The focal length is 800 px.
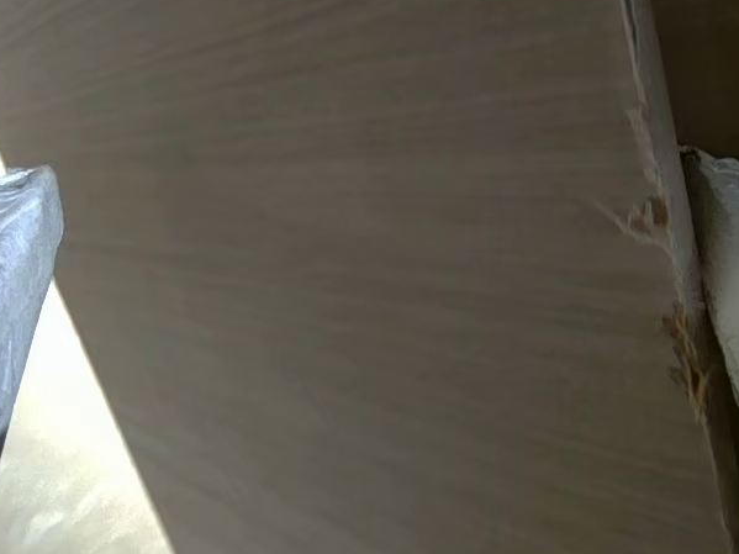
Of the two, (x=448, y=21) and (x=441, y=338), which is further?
(x=441, y=338)

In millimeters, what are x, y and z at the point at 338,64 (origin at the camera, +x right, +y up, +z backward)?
(-5, 35, -130)

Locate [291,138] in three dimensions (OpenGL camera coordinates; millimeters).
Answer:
(-15, 26, -147)

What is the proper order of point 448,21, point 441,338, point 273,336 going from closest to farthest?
point 448,21
point 441,338
point 273,336

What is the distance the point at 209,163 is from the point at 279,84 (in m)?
0.04

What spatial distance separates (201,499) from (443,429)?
0.414 feet

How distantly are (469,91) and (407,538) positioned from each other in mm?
107

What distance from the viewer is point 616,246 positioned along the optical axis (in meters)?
0.11

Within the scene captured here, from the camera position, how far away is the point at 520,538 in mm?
154

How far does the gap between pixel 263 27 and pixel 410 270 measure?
0.05 m

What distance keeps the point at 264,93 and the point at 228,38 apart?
0.01 m

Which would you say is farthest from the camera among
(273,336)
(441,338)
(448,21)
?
(273,336)

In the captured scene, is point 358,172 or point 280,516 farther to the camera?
point 280,516

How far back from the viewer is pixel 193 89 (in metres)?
0.16

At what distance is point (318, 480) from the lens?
0.20 m

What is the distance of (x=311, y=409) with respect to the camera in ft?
0.60

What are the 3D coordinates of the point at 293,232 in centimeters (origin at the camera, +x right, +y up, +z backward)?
(-1.6, 0.9, -16.0)

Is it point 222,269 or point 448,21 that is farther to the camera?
point 222,269

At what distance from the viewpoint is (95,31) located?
17.9 centimetres

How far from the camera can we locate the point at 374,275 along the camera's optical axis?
149 millimetres

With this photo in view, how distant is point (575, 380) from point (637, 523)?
2.6 centimetres

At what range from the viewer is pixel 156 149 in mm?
183

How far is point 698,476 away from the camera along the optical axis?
0.12 meters
